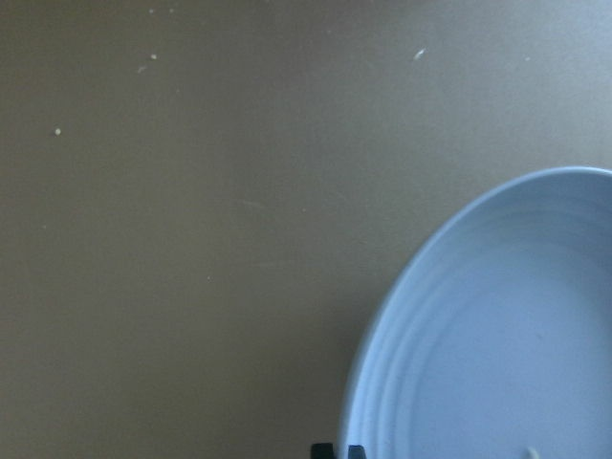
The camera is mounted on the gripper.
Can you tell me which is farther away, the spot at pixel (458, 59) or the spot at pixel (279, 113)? spot at pixel (458, 59)
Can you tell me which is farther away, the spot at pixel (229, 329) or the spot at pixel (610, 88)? spot at pixel (610, 88)
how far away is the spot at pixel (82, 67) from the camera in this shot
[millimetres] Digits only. 179
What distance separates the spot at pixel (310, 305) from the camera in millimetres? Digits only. 208
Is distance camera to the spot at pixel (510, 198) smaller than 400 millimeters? yes
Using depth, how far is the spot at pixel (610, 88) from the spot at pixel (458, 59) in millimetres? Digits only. 119
